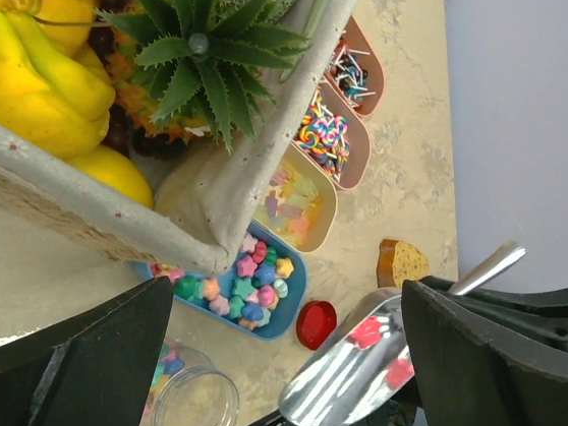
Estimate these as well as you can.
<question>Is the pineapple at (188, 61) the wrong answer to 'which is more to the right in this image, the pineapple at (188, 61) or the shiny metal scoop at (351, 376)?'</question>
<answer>Yes.</answer>
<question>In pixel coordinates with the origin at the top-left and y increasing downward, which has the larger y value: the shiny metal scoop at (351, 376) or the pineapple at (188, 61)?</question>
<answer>The shiny metal scoop.</answer>
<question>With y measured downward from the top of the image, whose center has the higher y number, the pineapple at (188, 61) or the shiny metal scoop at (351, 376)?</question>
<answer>The shiny metal scoop.</answer>
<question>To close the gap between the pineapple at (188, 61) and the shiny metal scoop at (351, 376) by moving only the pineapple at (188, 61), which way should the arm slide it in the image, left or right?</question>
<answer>Right.</answer>
